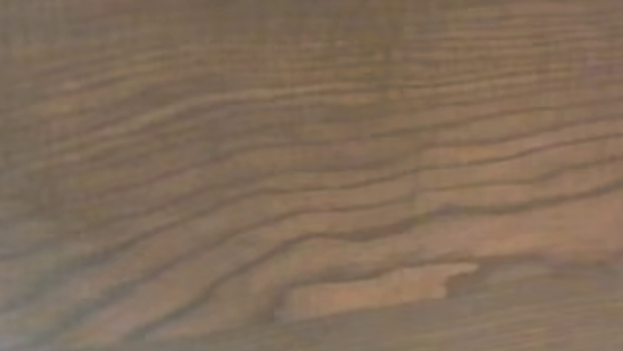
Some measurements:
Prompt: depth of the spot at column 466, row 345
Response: 39.2 centimetres

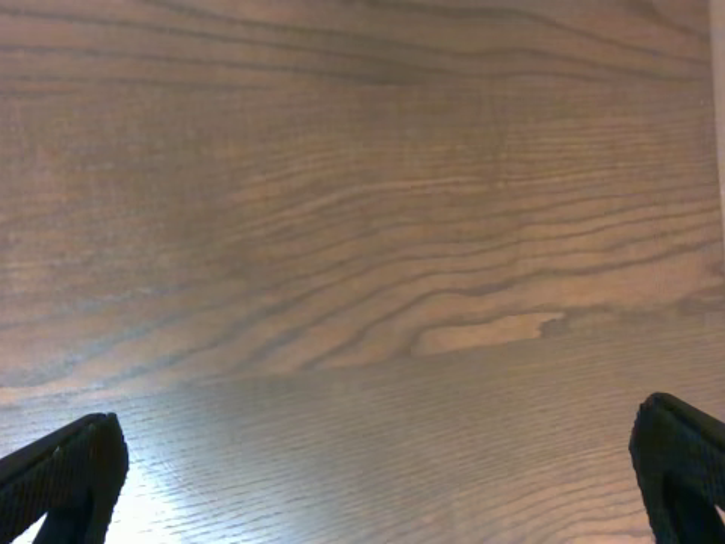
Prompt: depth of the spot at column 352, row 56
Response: 34.0 centimetres

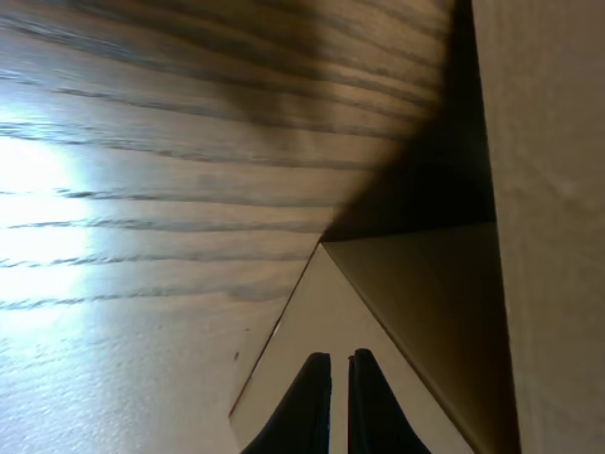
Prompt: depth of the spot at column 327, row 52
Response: 9.8 centimetres

